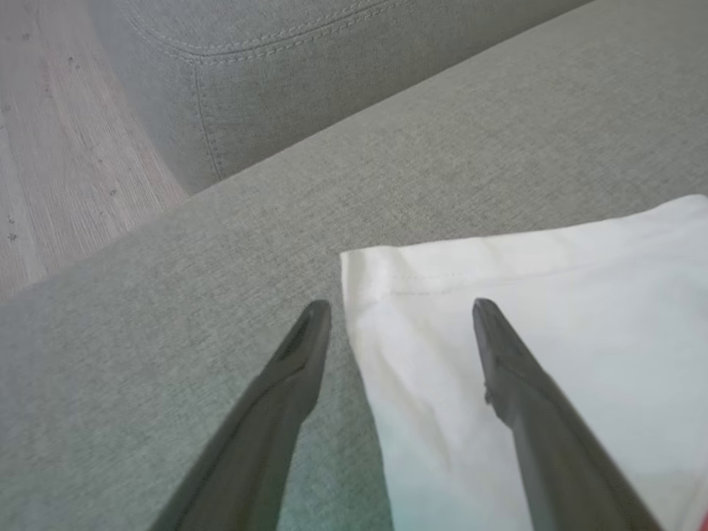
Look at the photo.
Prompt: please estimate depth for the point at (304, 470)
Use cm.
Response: around 10.7 cm

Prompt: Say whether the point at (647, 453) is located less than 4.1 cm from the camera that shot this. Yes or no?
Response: no

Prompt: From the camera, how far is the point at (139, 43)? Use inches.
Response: around 10.6 in

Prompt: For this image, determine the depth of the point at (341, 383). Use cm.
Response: around 11.8 cm

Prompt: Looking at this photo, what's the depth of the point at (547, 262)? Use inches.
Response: around 4.9 in

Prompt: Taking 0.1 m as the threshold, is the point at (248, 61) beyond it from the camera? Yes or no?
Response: yes

